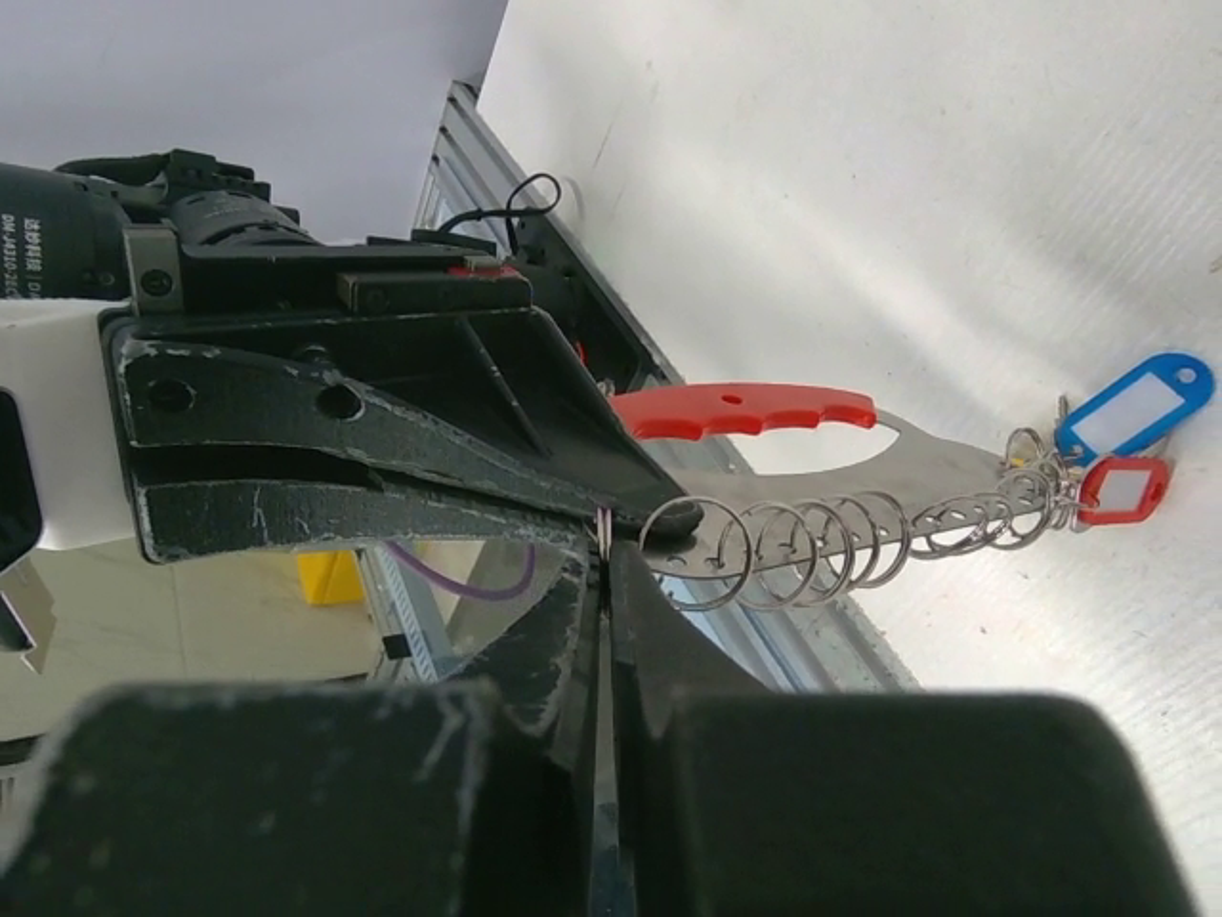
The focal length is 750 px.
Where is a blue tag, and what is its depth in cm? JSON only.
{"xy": [1159, 392], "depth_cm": 24.2}
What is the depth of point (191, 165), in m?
0.27
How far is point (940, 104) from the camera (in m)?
0.31
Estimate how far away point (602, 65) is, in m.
0.50
